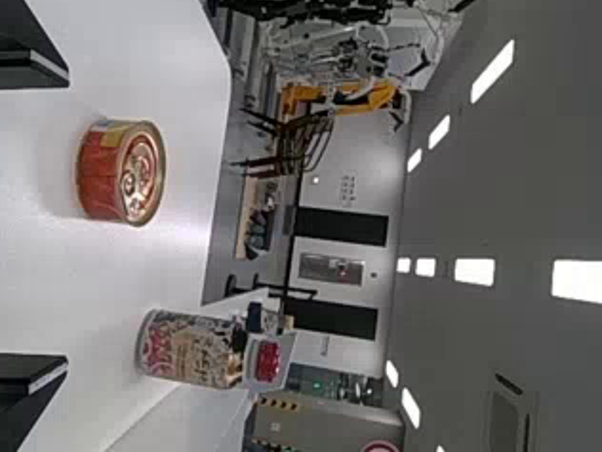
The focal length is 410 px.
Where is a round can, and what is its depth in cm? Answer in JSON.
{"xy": [122, 155], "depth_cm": 27.0}
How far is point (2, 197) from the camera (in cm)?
22.1
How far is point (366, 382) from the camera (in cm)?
1017.0
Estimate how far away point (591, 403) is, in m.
2.585
